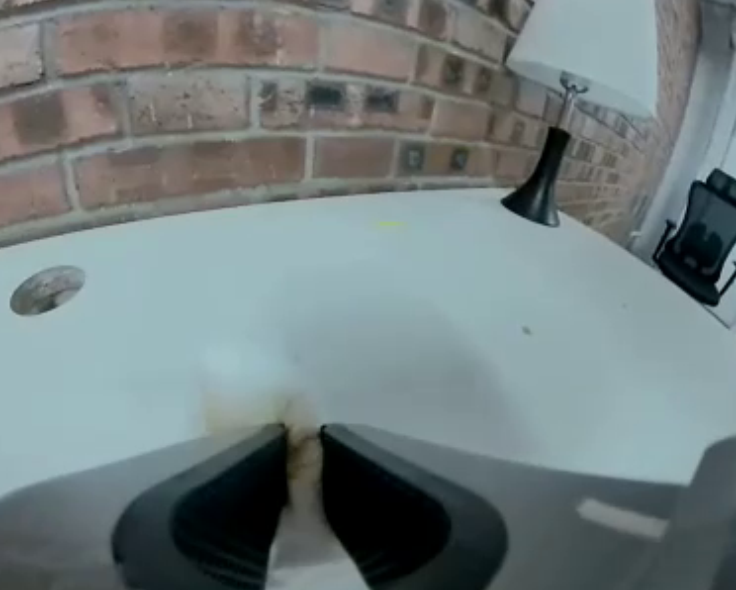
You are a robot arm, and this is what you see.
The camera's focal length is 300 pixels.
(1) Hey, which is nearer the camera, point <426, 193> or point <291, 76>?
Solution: Point <291, 76>.
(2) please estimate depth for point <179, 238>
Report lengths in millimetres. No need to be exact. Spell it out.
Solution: Two hundred sixteen millimetres.
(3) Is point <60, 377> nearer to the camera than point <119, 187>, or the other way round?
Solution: Point <60, 377>.
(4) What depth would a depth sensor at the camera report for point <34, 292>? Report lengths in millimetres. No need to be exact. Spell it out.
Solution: One hundred twenty-nine millimetres.
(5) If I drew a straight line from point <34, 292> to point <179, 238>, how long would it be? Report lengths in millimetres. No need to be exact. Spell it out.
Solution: One hundred twenty-four millimetres.
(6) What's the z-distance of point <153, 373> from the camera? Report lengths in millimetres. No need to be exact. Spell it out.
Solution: One hundred twenty-two millimetres.
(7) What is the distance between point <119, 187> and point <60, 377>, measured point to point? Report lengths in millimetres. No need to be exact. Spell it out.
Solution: One hundred eighty-nine millimetres.
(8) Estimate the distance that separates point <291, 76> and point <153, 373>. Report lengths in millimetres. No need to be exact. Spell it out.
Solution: Two hundred eighty millimetres.
